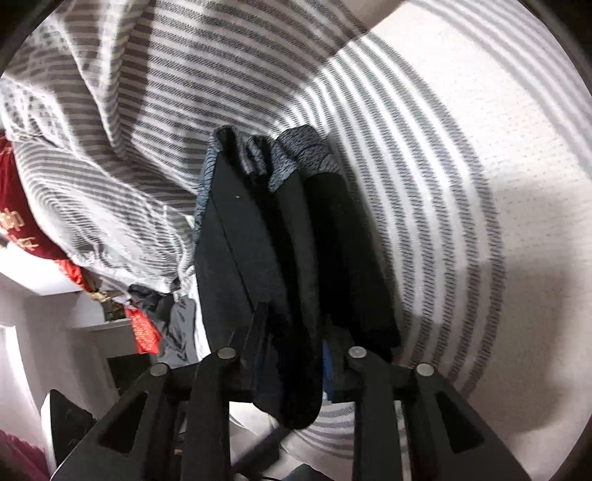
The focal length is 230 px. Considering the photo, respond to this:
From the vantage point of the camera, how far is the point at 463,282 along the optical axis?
0.10 metres

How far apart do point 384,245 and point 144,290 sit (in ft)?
3.08

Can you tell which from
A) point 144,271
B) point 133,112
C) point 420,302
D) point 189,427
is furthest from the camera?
point 144,271

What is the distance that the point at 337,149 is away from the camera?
0.551 feet

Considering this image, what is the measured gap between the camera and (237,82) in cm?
15.7

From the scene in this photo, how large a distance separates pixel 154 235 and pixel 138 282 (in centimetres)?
47.6

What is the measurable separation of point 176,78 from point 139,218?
311 millimetres

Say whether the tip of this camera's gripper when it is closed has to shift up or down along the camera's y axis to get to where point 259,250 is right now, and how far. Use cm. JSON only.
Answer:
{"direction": "up", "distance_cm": 3.6}

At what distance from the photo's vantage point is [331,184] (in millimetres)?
134

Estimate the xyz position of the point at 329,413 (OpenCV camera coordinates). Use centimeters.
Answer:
(3.5, 15.4, 17.4)

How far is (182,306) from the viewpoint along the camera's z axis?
2.321 feet

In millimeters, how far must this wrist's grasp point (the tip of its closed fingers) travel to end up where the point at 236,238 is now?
56

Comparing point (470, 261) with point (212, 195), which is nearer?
point (470, 261)

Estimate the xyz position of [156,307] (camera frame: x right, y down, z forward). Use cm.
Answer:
(-57.9, 24.3, 82.8)

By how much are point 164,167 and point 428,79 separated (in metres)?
0.28

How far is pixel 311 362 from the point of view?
0.10 m

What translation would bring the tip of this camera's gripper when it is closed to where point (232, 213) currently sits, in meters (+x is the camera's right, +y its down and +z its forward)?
(-0.039, -0.059, 0.009)

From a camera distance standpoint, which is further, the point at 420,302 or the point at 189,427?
the point at 420,302

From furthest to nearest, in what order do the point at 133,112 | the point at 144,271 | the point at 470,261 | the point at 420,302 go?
the point at 144,271, the point at 133,112, the point at 420,302, the point at 470,261

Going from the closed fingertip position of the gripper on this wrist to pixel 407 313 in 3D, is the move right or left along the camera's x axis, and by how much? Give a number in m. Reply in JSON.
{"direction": "right", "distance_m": 0.073}

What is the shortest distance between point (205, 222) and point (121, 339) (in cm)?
385.0

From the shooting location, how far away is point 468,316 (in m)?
0.10

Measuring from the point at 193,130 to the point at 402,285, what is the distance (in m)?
0.24

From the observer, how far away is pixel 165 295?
844mm

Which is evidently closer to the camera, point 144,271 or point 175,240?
point 175,240

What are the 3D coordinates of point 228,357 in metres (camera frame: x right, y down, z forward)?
(-0.024, 0.039, 0.075)

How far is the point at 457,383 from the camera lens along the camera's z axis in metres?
0.10
